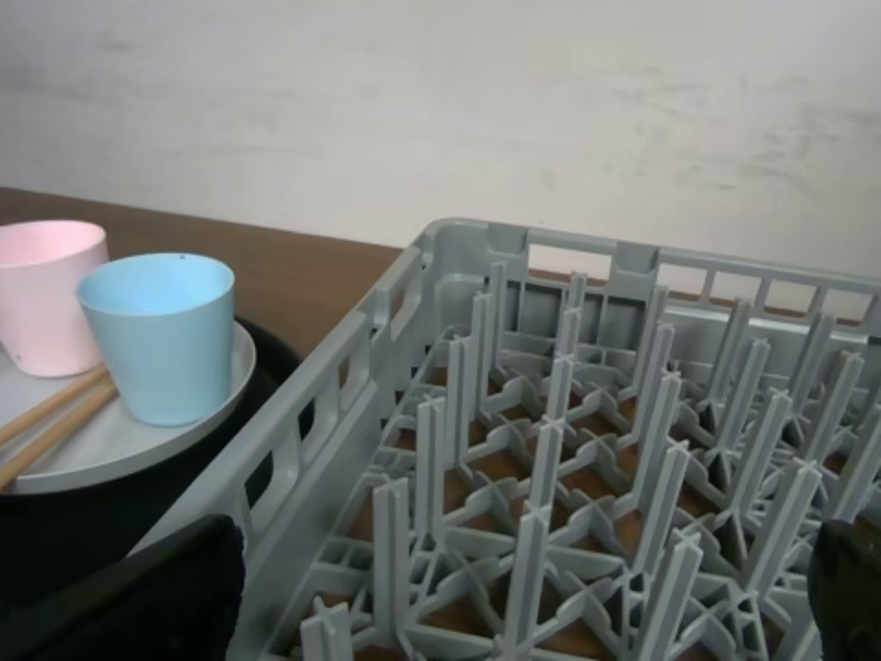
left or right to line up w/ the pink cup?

Left

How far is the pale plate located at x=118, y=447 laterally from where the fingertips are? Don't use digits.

Left twenty-three centimetres

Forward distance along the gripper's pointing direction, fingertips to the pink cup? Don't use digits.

Twenty-five centimetres

